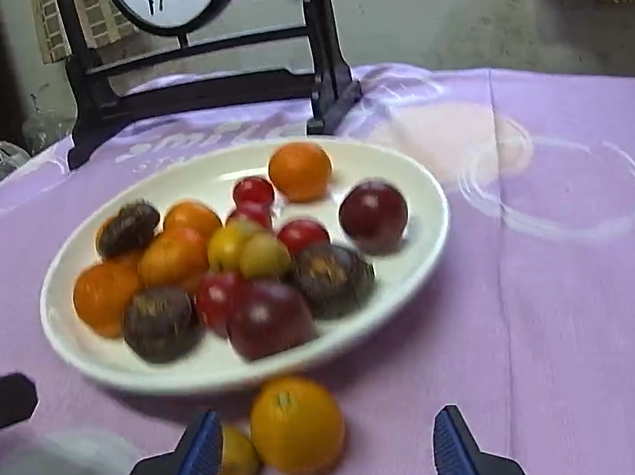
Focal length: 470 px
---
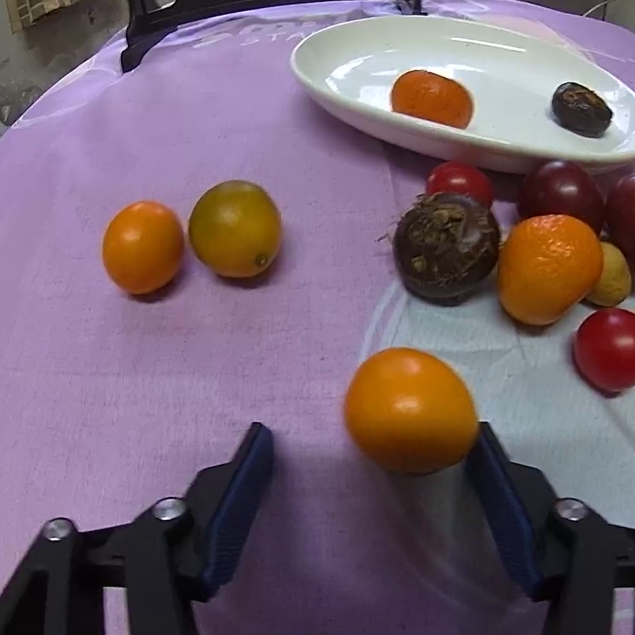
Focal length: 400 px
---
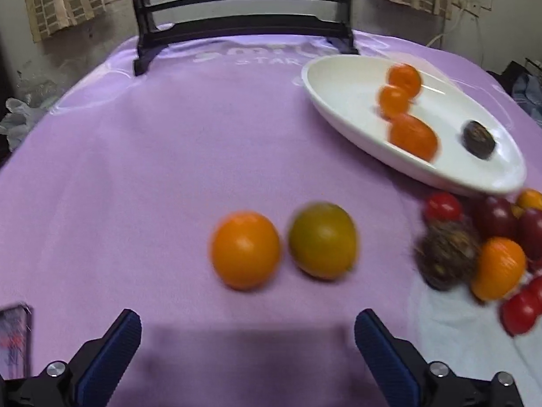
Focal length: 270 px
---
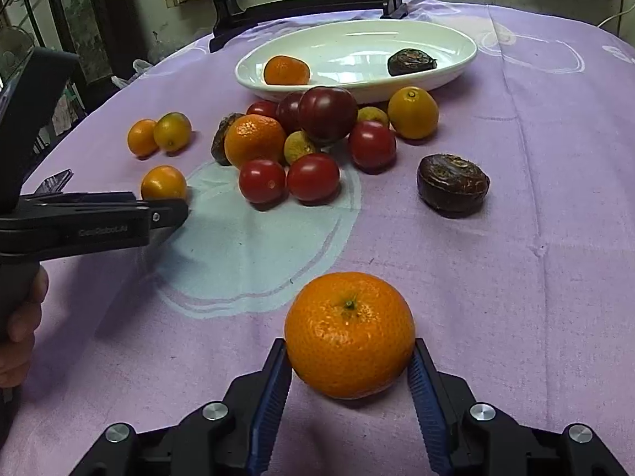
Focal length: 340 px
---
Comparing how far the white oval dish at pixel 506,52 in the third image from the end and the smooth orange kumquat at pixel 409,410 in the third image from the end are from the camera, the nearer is the smooth orange kumquat.
